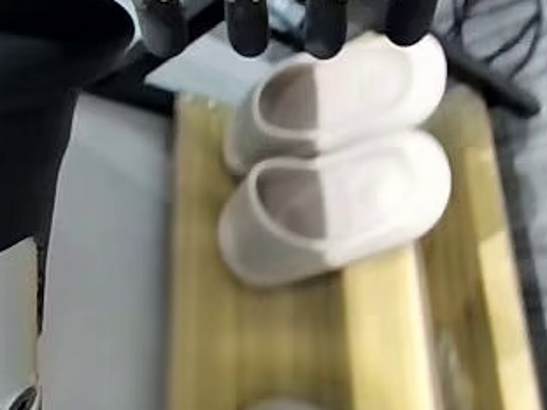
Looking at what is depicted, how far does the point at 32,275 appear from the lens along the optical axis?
0.076 metres

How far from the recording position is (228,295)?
48.4 cm

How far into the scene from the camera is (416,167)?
1.422 ft

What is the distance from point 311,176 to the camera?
0.460 meters

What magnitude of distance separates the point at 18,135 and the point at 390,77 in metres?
0.409

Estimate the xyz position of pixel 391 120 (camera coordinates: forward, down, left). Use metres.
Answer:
(0.433, -0.068, -0.094)

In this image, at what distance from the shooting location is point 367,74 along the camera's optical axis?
449 mm

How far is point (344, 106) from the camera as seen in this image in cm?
45.4

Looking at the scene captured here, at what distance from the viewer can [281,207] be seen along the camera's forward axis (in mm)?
462

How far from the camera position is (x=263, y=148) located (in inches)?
18.61

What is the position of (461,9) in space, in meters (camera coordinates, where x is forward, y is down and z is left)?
(0.874, -0.322, -0.310)

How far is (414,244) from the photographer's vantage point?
0.447 m

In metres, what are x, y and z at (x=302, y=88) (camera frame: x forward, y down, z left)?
(0.466, -0.100, -0.025)
